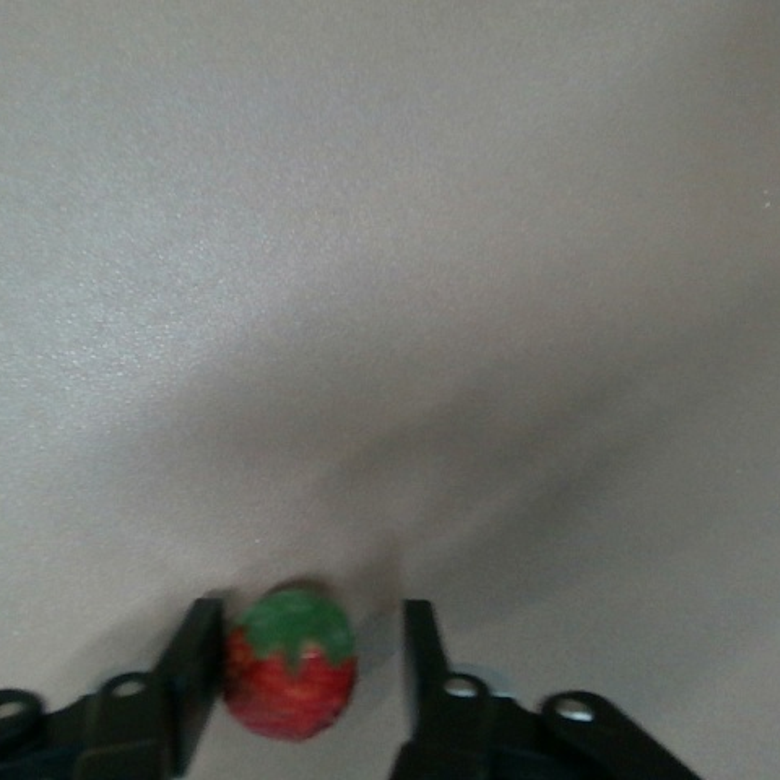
(1) How wide do my fingers need to spread to hold the red strawberry near 290,673? I need it in centimeters. Return JSON.
Solution: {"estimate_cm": 3.0}
(2) Let me know the depth of the red strawberry near 290,673. I need it in centimeters. Return JSON.
Solution: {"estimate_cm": 13.9}
